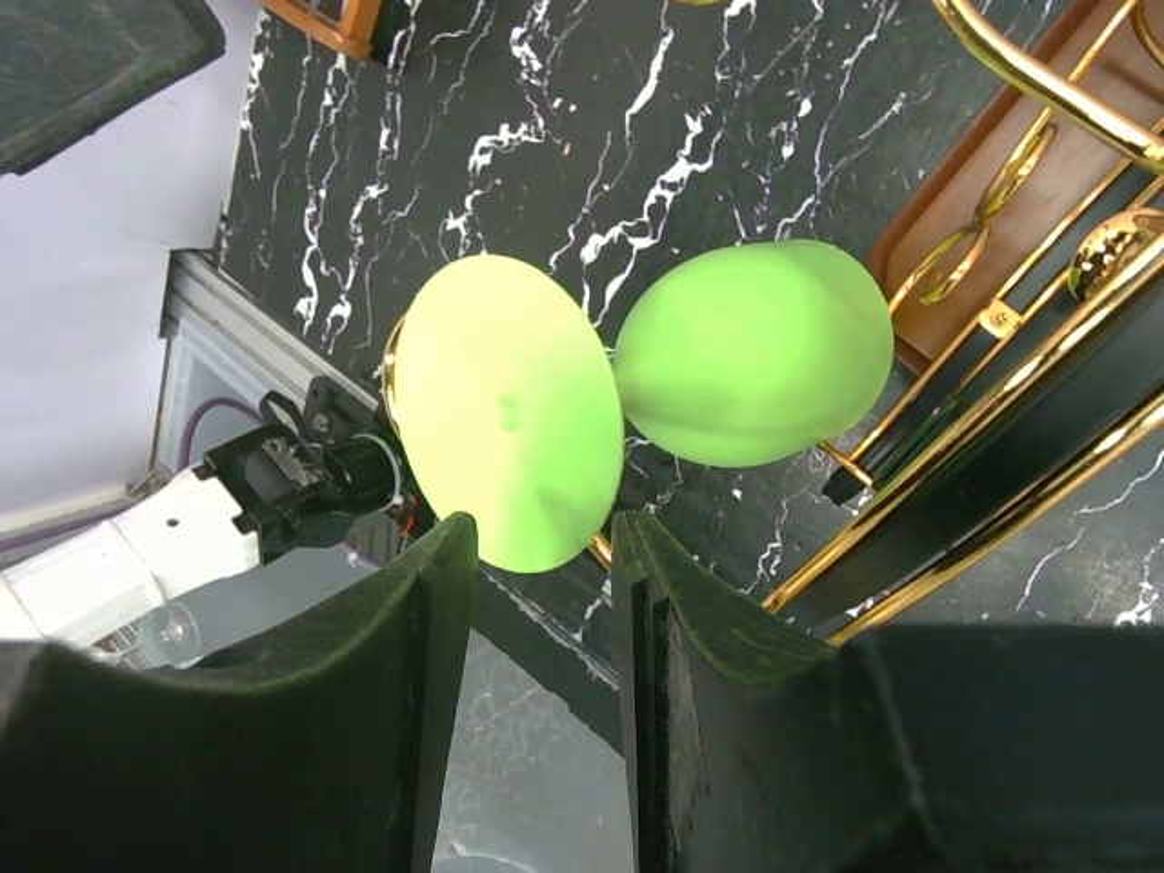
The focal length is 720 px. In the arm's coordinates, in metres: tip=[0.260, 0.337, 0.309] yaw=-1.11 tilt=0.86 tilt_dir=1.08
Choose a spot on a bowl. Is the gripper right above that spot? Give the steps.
Bowl: at (755, 355)
Where the gripper would land: (587, 503)
Error right in the image ~ 0.007 m
Error up in the image ~ 0.027 m
Image right, in the arm's axes = (cos(yaw), sin(yaw)) = (cos(-1.11), sin(-1.11)) = (0.445, -0.896)
Image up, in the arm's axes = (-sin(yaw), cos(yaw)) = (0.896, 0.445)
Move = error right * image right + error up * image up = 0.007 * (0.445, -0.896) + 0.027 * (0.896, 0.445) = (0.027, 0.006) m
Target = tip + move = (0.260, 0.337) + (0.027, 0.006) = (0.287, 0.343) m
Distance to move = sqrt(0.027**2 + 0.006**2) = 0.028 m
Lined up (within 0.02 m)? 0.028 >= 0.02, so no
